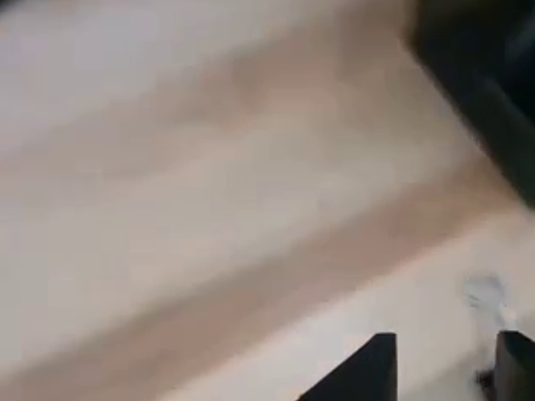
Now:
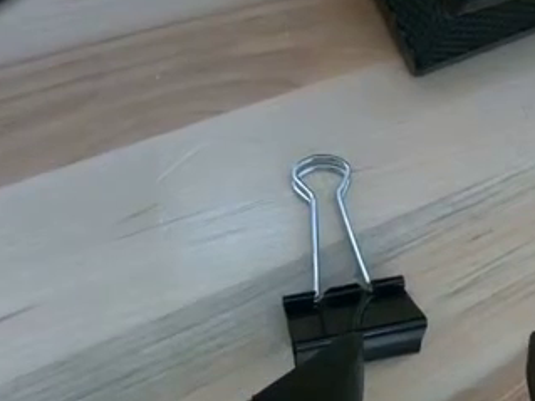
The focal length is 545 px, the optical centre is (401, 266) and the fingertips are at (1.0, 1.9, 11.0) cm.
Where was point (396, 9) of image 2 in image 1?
[519, 174]
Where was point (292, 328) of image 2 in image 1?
[486, 394]
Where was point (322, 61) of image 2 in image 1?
[470, 212]
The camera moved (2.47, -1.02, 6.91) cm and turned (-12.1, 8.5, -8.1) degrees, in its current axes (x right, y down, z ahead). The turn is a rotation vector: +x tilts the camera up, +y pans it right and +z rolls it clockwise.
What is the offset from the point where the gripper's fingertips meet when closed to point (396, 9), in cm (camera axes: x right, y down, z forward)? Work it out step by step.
In image 1: (519, 174)
Lens distortion: small
Without the rotation = (519, 174) rotated by (12.1, -8.5, 8.1) degrees = (461, 66)
Disparity in x = 461 - 396 = 65 px
Pixels from centre = 461 - 401 = 60 px
Depth = (focal length * move right - pixels from centre * move ahead) / disparity = (545 * 2.47 - 60 * 6.91) / 65 = (1346.15 - 414.6) / 65 = 931.55 / 65 = 14.3 cm
Right of the camera = (x - centre x) * depth / focal length = (396 - 401) * 14.3 / 545 = -0.1 cm
Down from the camera = (y - centre y) * depth / focal length = (9 - 266) * 14.3 / 545 = -6.7 cm
Offset = (right, down, depth) - fingertips = (-0.1, -6.7, 14.3) - (1.0, 1.9, 11.0) = (-1.1, -8.6, 3.3) cm
Between the fingers? no
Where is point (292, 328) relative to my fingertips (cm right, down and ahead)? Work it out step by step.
In image 1: (486, 394)
Lens distortion: small
Without the rotation = (486, 394) rotated by (12.1, -8.5, 8.1) degrees = (393, 281)
Disparity in x = 393 - 292 = 101 px
Pixels from centre = 393 - 401 = -8 px
Depth = (focal length * move right - pixels from centre * move ahead) / disparity = (545 * 2.47 - (-8) * 6.91) / 101 = (1346.15 - (-55.28)) / 101 = 1401.43 / 101 = 13.9 cm
Right of the camera = (x - centre x) * depth / focal length = (292 - 401) * 13.9 / 545 = -2.8 cm
Down from the camera = (y - centre y) * depth / focal length = (328 - 266) * 13.9 / 545 = 1.6 cm
Offset = (right, down, depth) - fingertips = (-2.8, 1.6, 13.9) - (1.0, 1.9, 11.0) = (-3.8, -0.3, 2.9) cm
Between the fingers? no
